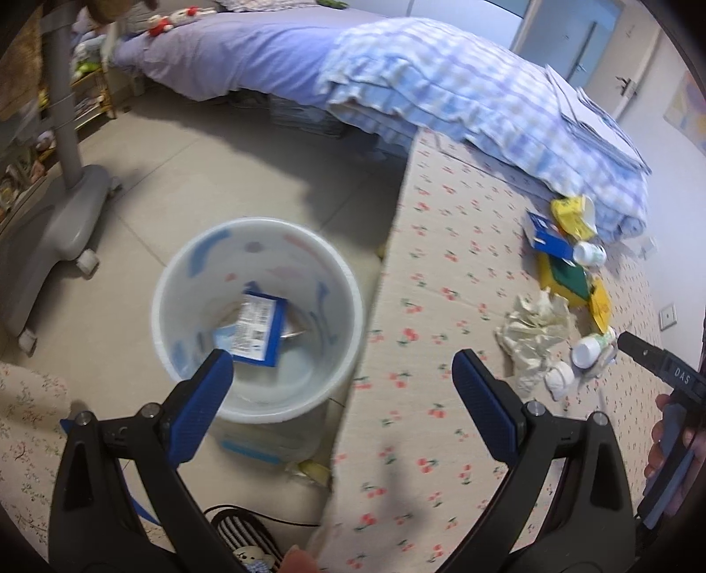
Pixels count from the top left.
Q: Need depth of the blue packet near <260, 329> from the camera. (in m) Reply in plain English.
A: Maybe 0.313 metres.
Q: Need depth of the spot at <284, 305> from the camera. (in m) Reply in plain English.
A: Maybe 0.339 metres.
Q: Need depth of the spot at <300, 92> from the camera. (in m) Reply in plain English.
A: Maybe 0.529 metres.
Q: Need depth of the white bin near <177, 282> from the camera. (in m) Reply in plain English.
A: Maybe 0.219 metres.
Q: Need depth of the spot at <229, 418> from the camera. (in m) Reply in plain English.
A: Maybe 0.169 metres.
